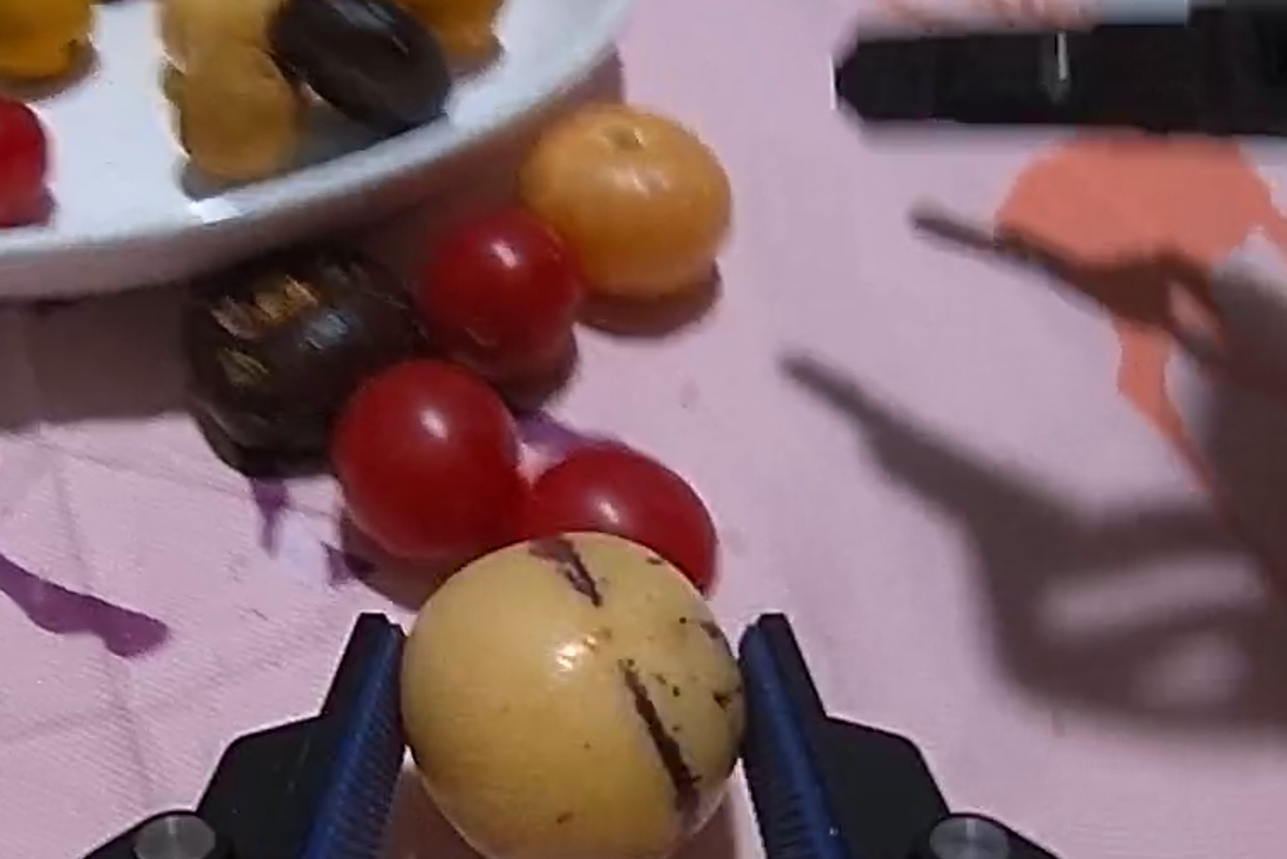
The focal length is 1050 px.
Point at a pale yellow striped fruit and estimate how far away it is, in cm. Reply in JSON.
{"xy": [572, 707], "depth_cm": 10.0}
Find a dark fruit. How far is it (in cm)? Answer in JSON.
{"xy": [296, 357], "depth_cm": 16.5}
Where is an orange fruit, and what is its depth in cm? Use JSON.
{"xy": [628, 204], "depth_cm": 19.1}
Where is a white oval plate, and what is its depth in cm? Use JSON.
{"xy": [535, 16], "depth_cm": 26.0}
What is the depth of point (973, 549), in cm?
17.4
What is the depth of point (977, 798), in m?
0.143
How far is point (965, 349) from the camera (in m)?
0.209
